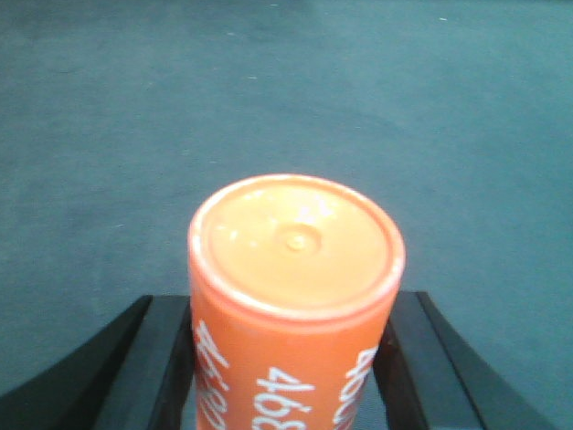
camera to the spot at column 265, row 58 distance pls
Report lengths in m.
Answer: 0.688 meters
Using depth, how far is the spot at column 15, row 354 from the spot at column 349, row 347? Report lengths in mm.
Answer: 387 millimeters
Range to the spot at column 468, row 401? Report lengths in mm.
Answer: 78 millimeters
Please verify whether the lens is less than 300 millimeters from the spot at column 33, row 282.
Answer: Nope
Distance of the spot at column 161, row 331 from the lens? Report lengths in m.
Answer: 0.097 meters
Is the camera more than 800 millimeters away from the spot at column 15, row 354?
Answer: Nope
